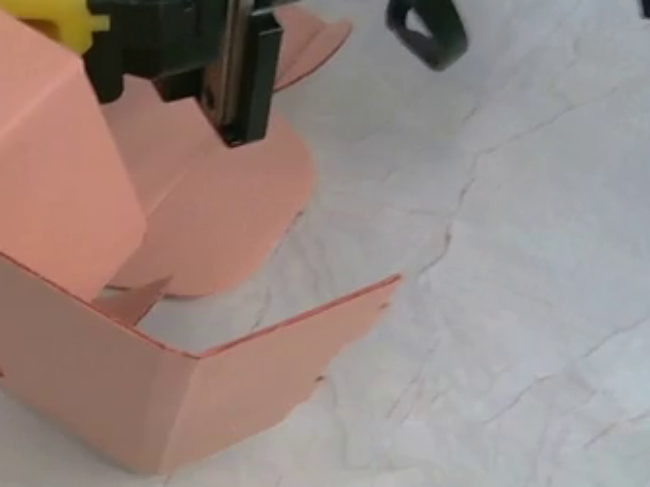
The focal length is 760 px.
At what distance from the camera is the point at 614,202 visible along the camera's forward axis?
317 mm

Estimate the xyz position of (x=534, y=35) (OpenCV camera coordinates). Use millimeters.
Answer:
(91, -91, 363)

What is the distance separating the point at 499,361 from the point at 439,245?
0.045m

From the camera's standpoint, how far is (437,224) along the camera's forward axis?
28.1 centimetres

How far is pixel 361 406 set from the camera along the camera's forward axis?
23.0cm

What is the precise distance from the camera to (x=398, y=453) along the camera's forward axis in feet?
0.740

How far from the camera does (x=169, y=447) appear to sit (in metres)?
0.162

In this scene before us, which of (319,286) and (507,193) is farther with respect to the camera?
(507,193)

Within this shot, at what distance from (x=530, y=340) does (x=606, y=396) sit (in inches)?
1.16

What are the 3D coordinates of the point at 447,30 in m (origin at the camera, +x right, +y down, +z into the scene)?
(0.026, -0.047, 0.177)

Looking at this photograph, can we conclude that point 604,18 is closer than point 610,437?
No

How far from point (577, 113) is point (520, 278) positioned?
97mm

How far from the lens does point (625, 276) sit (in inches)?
11.66

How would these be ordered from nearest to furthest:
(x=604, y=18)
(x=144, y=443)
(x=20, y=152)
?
1. (x=20, y=152)
2. (x=144, y=443)
3. (x=604, y=18)

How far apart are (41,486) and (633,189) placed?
9.92 inches

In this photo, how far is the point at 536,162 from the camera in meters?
0.316

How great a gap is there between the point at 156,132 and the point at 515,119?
0.148m

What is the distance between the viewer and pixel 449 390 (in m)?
0.243

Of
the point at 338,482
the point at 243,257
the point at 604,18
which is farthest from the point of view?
the point at 604,18

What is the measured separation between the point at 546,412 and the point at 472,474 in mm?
36

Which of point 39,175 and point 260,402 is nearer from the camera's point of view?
point 39,175

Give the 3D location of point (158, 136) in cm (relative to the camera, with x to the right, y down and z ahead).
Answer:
(-5.8, -3.7, 26.1)

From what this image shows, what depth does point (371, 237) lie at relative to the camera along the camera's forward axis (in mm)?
268
